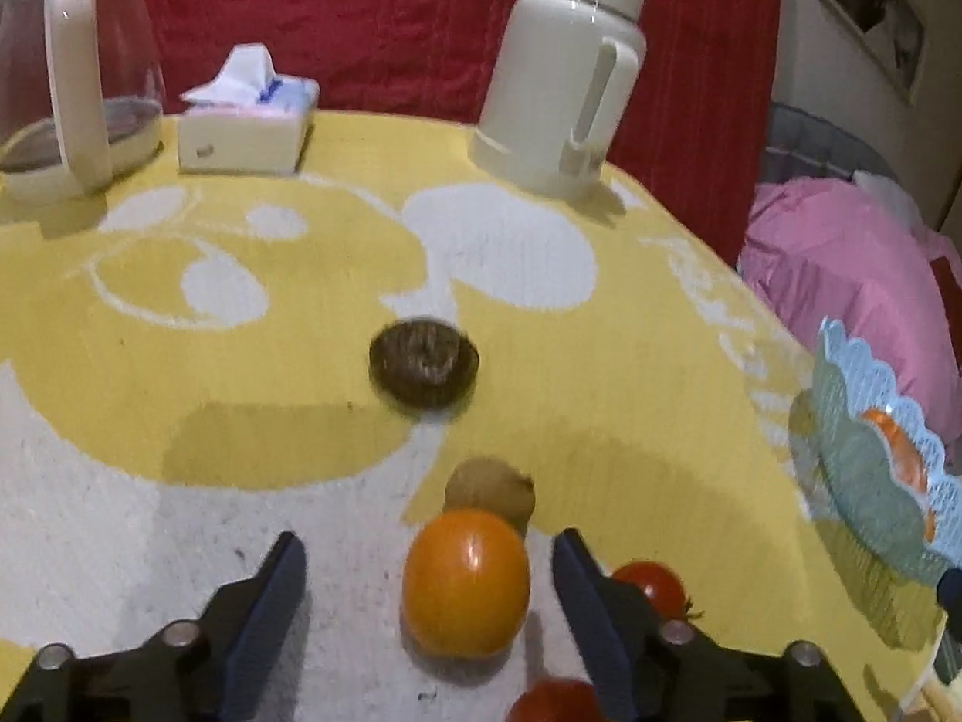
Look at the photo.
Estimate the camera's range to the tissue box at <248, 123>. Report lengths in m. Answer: Somewhere near 0.268 meters.
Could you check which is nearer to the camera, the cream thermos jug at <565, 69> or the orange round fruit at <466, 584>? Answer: The orange round fruit, I think.
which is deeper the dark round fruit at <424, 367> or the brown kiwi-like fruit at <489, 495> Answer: The dark round fruit is the more distant one.
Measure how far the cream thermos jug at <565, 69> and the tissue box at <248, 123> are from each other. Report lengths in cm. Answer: Just about 24.2 centimeters.
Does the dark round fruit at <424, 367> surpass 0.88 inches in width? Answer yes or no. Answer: yes
